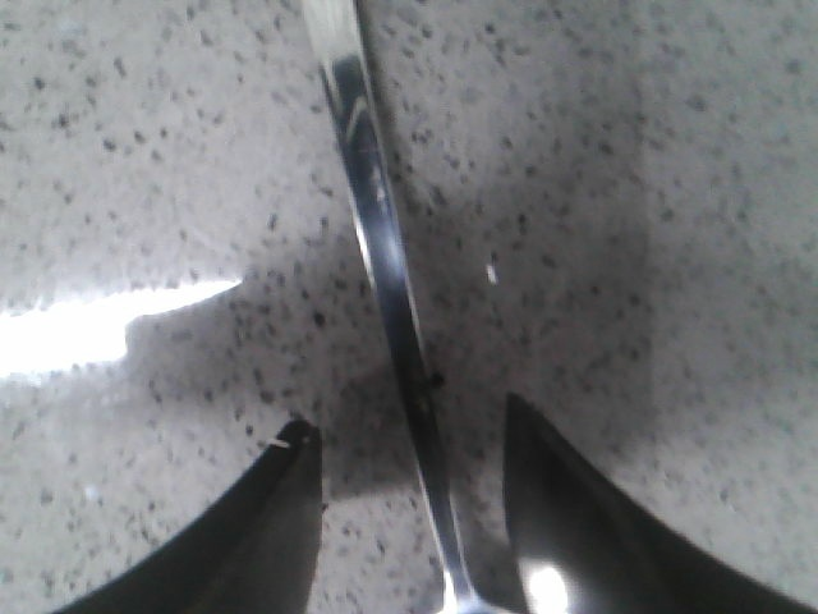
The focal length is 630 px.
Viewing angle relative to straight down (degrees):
17 deg
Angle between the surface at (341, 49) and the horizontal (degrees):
5 deg
